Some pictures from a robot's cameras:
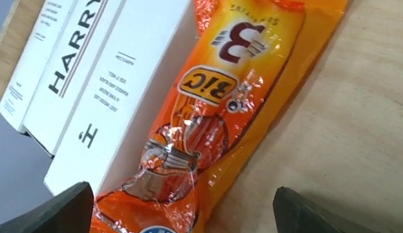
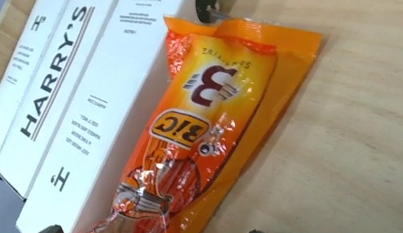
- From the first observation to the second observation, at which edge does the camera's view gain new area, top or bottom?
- Top.
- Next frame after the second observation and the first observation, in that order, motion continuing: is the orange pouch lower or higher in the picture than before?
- Higher.
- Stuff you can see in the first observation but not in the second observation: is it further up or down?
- Down.
